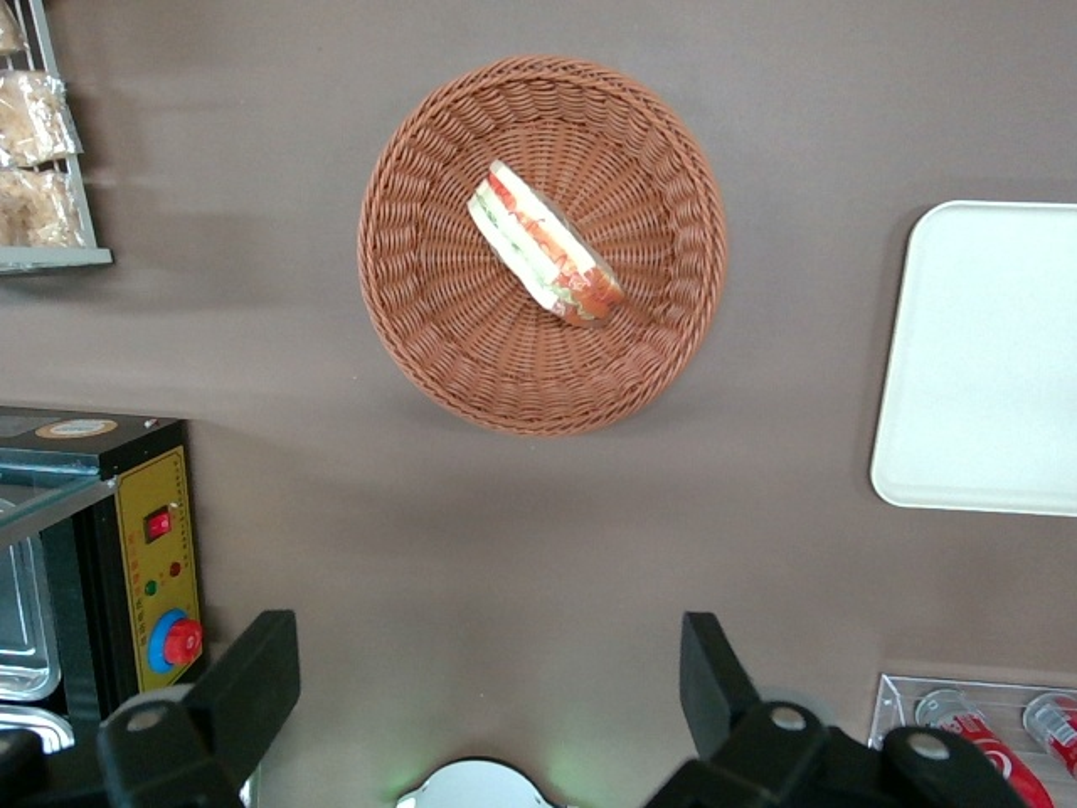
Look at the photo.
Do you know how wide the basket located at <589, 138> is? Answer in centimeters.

29.1cm.

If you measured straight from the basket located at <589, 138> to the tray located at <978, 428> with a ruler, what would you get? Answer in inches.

16.7in.

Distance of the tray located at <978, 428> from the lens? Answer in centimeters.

57.4cm.

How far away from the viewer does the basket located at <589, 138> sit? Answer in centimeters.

53.3cm.

